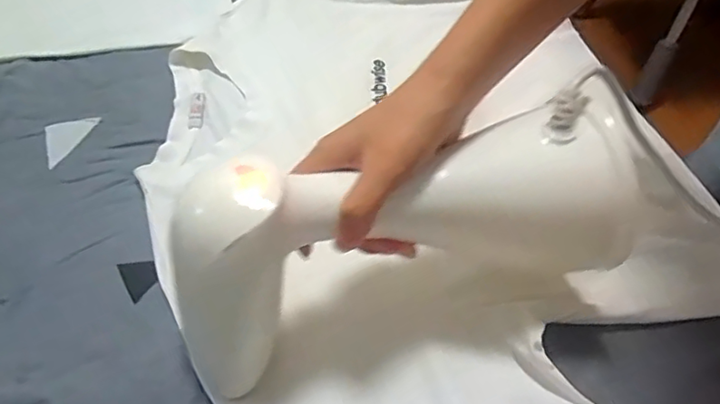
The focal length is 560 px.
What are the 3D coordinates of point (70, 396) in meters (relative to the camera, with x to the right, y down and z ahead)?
(-0.183, 0.123, 0.346)

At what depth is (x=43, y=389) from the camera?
348 mm

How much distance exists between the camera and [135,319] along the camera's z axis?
0.39 m

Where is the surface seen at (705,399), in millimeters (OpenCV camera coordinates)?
(218, 125, 359)

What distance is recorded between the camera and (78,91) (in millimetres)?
588

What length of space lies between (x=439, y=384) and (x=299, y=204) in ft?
0.49

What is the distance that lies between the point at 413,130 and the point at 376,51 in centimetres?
35.2

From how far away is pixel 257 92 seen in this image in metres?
0.57

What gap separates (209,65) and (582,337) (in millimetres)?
446

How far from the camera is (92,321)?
15.27 inches

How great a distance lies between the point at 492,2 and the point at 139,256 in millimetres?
310

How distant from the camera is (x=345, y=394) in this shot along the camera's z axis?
353 mm

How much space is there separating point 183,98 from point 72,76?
151 millimetres

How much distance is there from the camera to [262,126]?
53.3cm

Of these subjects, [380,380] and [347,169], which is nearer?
[347,169]

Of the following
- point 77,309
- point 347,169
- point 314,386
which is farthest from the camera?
point 77,309

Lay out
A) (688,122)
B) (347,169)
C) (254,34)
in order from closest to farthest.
1. (347,169)
2. (254,34)
3. (688,122)

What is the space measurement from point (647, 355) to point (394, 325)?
0.556 feet

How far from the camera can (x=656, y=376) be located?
1.213ft

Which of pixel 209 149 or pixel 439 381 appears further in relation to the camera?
pixel 209 149

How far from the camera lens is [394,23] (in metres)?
0.67

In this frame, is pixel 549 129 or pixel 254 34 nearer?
pixel 549 129

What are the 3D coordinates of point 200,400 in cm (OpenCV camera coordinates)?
(-10.1, 12.6, 34.9)
